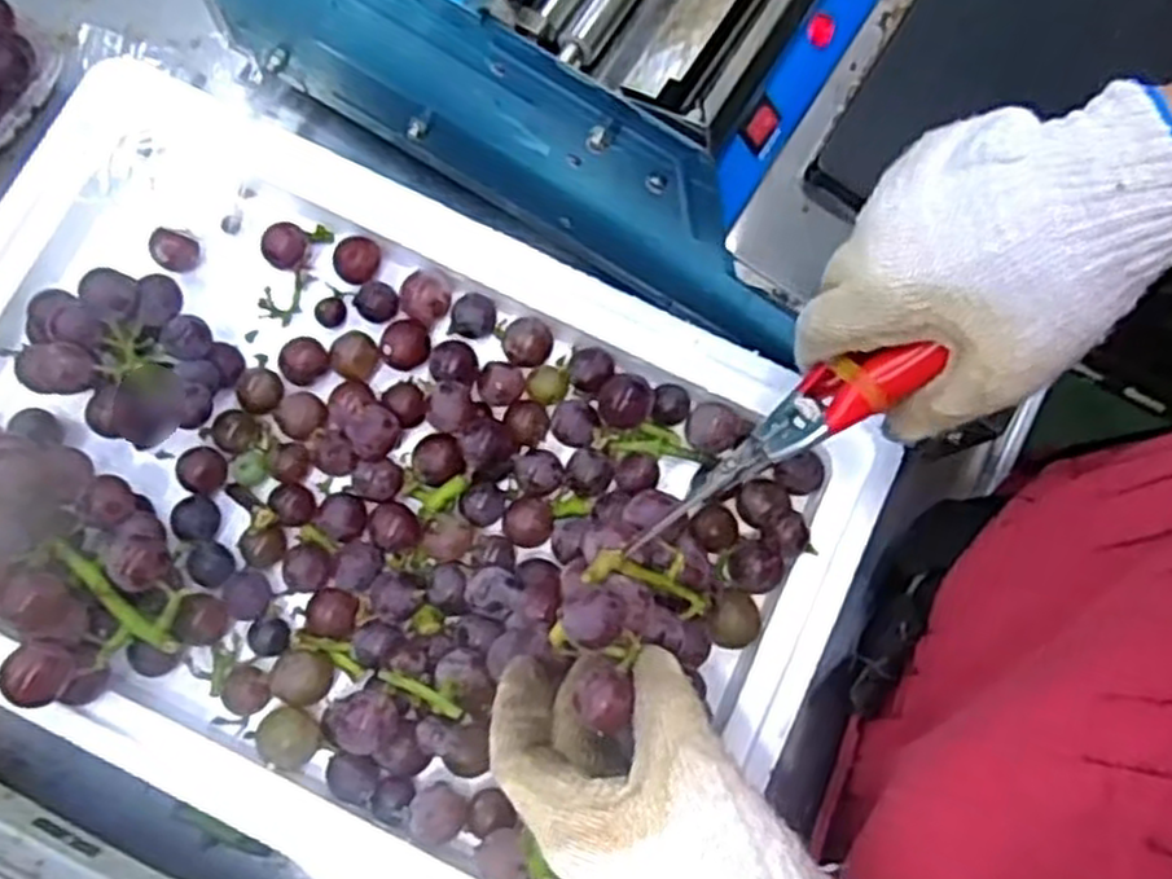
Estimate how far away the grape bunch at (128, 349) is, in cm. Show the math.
Opposite edges: (32, 299), (212, 415)
Physical size ≈ 9.9 cm
Size in pixels = √((212 − 32)² + (415 − 299)²) = 214 px
Focal length ≈ 960 px
Depth = focal length × physical size ÷ size in pixels = 960 × 9.9 ÷ 214 = 44.4 cm
